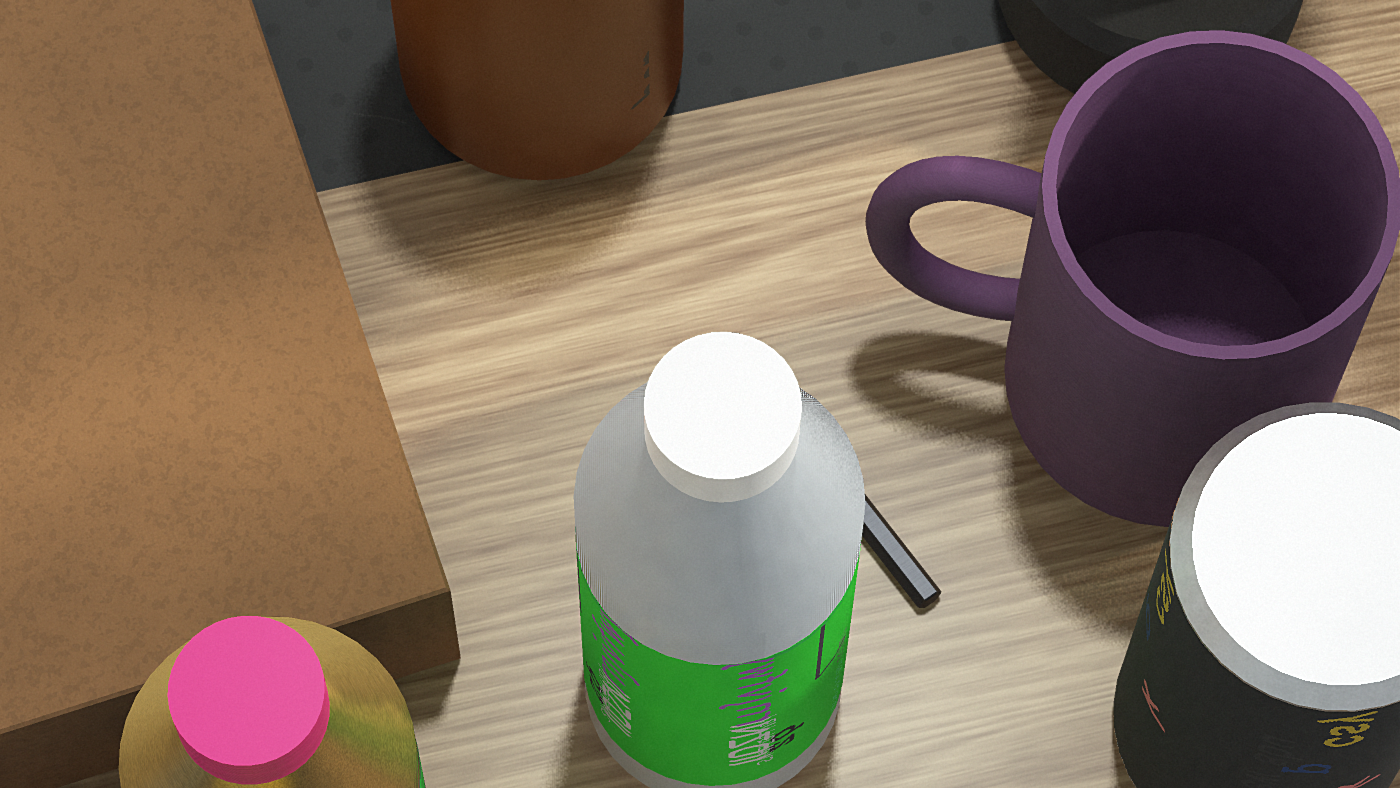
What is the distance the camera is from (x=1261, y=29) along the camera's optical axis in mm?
976

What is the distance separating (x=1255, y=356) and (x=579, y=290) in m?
0.19

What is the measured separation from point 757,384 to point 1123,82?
0.15m

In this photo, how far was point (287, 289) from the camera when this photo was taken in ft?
3.05

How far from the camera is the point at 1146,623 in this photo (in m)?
0.88

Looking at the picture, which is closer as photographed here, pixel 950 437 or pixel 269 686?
pixel 269 686

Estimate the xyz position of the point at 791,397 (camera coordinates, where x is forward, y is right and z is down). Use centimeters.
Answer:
(78.9, 1.7, 0.1)

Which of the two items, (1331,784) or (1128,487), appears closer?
(1331,784)

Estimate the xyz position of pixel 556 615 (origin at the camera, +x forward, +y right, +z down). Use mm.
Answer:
(955, -33, 51)

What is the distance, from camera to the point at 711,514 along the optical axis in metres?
0.80

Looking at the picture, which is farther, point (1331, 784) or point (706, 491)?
point (1331, 784)

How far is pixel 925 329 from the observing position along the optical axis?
3.222ft

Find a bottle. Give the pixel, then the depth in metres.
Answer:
(717, 569), 0.813 metres

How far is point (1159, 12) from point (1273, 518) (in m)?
0.18

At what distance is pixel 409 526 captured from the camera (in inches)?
35.82

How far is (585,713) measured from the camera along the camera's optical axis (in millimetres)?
947

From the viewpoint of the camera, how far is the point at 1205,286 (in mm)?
982

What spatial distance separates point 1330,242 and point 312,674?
0.28 metres
